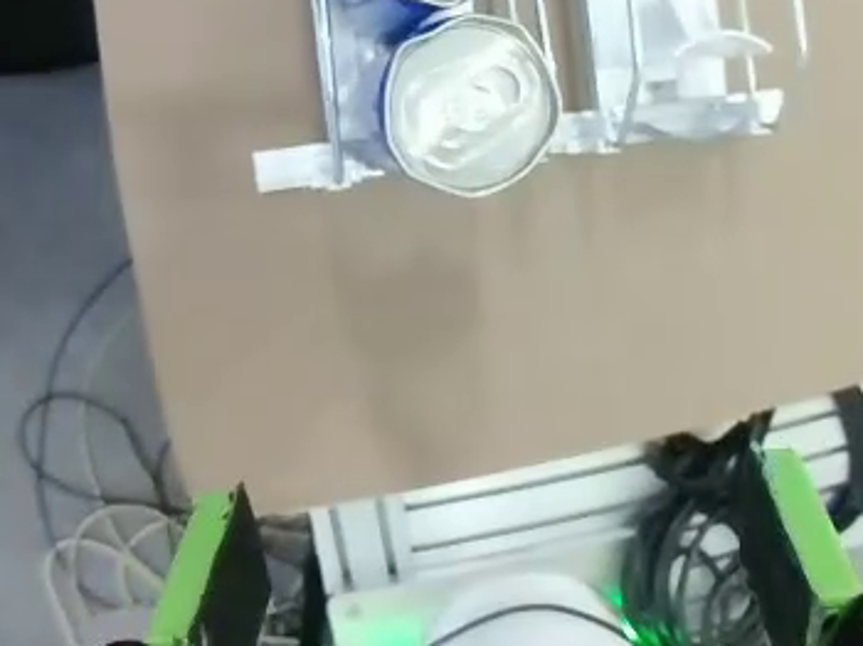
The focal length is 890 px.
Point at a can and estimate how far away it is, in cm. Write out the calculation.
Location: (467, 99)
Opposite edges: (384, 75), (552, 131)
Apparent size = √((552 - 384)² + (131 - 75)²) = 177 px
Real size ≈ 5.0 cm
Depth = focal length · real size / apparent size = 890 · 5.0 / 177 = 25.1 cm
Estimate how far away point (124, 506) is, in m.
1.27
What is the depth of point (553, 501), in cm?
56.4
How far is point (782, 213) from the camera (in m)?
0.43
